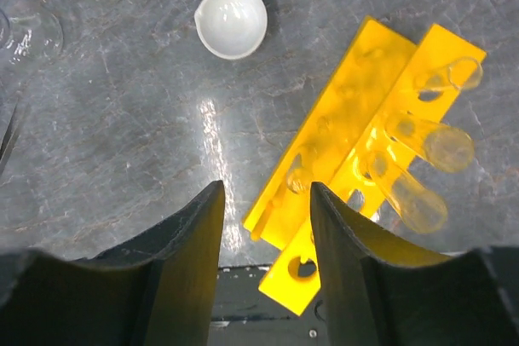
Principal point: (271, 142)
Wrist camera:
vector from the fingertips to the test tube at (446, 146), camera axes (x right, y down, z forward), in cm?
(7.0, -1.9, -2.0)
